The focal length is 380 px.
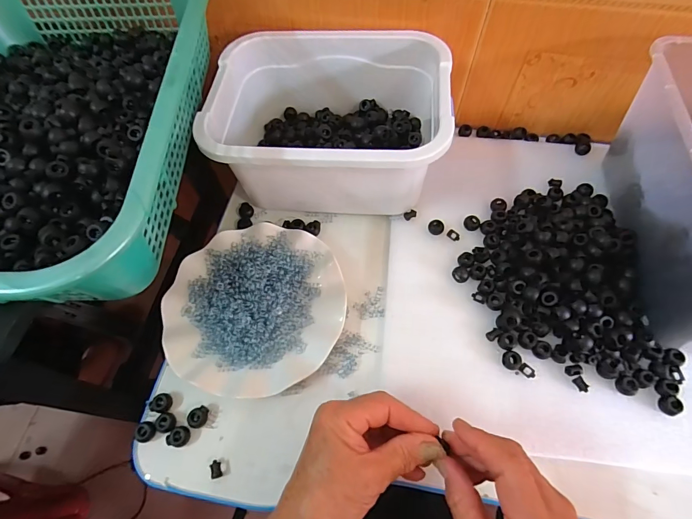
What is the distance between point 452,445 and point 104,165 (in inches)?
13.71

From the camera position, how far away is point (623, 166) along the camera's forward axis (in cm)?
42.7

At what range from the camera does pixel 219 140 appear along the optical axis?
1.317 ft

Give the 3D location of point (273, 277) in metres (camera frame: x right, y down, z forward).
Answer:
(-0.076, 0.019, 0.393)

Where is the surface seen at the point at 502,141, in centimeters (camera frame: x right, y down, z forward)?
(21.3, -16.0, 51.4)

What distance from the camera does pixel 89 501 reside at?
0.874m

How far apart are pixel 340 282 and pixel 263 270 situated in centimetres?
8.1

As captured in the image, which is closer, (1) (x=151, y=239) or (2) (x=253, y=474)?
(1) (x=151, y=239)

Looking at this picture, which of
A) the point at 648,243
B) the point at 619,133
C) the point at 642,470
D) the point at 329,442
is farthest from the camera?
the point at 619,133

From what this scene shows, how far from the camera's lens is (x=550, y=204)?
1.395 ft

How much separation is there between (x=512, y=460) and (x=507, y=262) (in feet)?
0.697

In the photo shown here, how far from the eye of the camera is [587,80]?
0.444 meters

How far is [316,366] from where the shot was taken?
1.187ft

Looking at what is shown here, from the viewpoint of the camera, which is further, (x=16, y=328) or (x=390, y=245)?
(x=390, y=245)

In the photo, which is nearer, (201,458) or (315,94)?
(201,458)

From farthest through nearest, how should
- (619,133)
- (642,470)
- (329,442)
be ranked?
(619,133)
(642,470)
(329,442)

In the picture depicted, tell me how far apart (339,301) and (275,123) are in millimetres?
270

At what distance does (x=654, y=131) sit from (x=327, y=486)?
428 millimetres

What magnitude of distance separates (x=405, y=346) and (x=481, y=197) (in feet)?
0.676

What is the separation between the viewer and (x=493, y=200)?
44.7 cm

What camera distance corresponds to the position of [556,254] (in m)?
0.378

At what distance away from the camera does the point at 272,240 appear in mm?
427

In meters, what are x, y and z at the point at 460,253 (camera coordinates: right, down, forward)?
(0.128, -0.007, 0.423)
